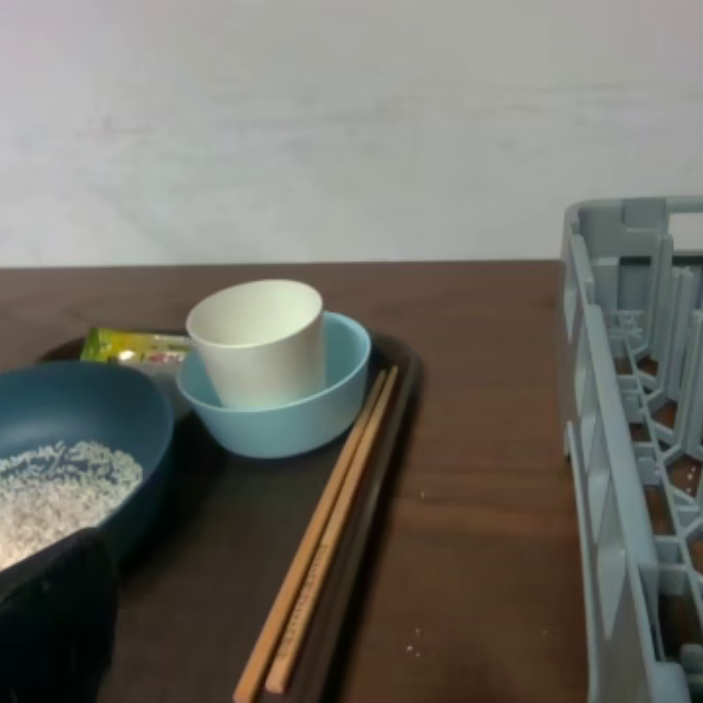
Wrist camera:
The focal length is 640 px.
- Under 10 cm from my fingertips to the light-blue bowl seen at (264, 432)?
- No
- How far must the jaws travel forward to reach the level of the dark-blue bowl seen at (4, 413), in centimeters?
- 27.1 cm
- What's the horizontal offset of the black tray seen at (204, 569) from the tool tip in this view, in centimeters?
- Left: 10.7 cm
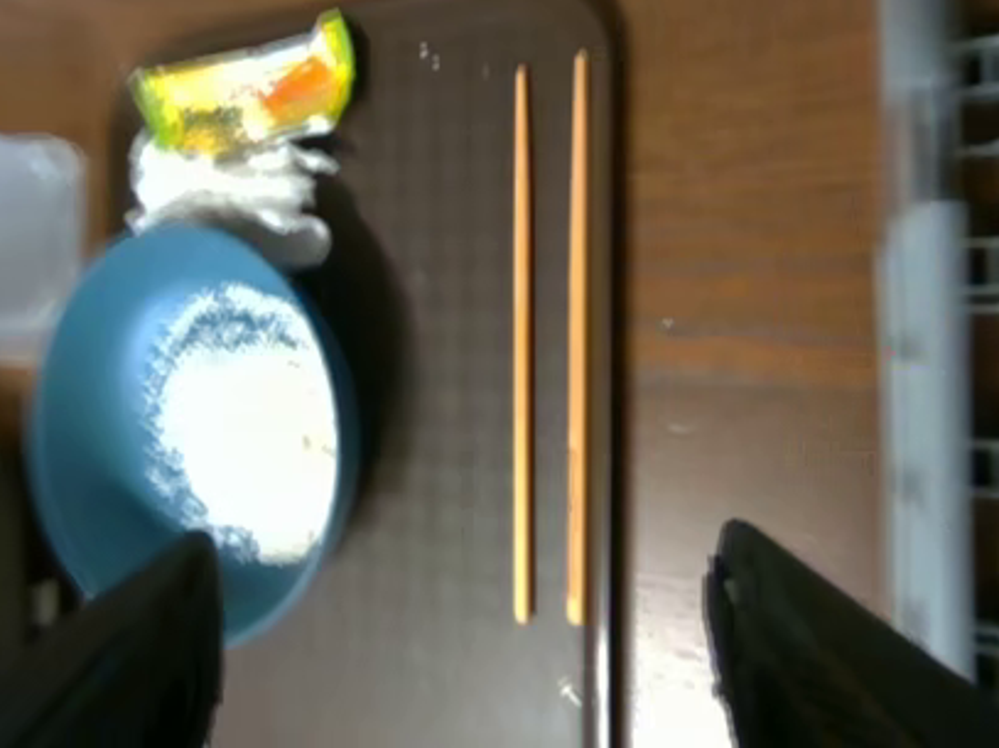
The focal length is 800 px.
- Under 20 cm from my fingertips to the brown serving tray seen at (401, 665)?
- No
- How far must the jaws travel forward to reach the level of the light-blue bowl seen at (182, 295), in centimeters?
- 32.5 cm
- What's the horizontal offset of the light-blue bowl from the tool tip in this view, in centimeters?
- Left: 14.9 cm
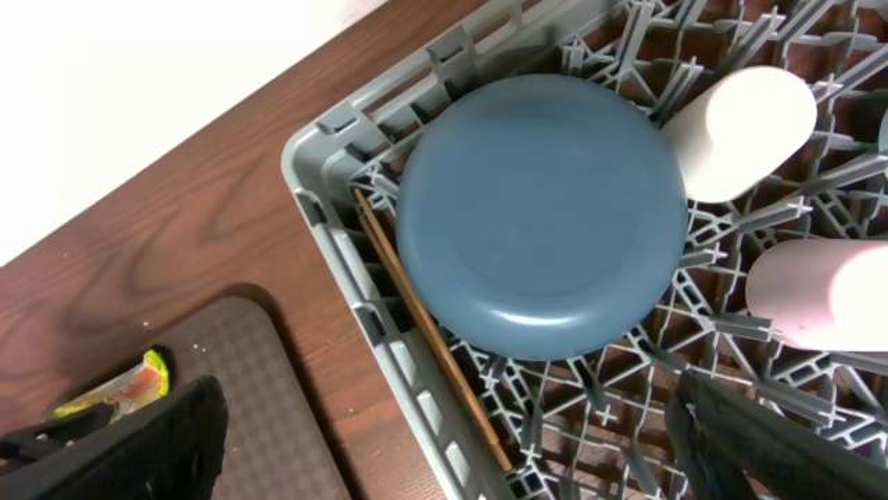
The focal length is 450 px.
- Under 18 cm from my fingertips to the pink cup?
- No
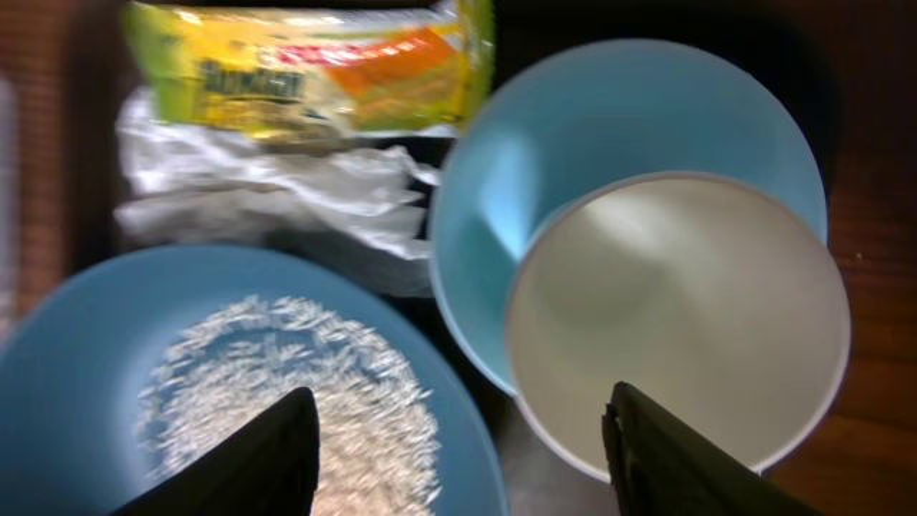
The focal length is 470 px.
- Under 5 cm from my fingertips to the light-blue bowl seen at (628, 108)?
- No
